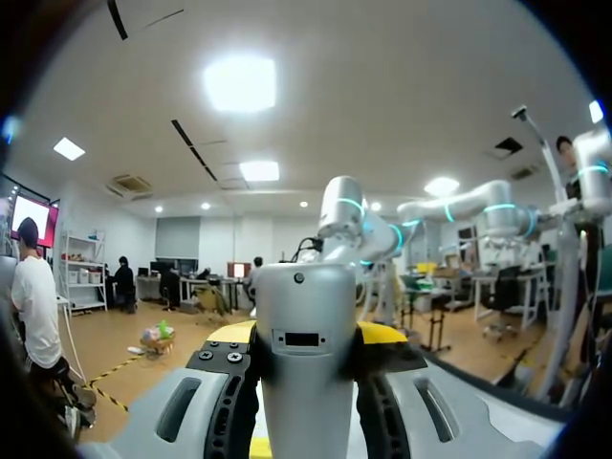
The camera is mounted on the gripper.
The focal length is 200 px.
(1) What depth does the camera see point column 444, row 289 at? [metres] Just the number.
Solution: 1.874
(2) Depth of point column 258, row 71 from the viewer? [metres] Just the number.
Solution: 1.206
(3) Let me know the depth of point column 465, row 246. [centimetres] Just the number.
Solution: 396.7
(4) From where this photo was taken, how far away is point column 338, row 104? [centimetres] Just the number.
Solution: 174.7
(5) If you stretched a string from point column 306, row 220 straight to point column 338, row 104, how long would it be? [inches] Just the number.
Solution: 134.6
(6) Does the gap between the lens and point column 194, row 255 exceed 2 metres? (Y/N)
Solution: Y
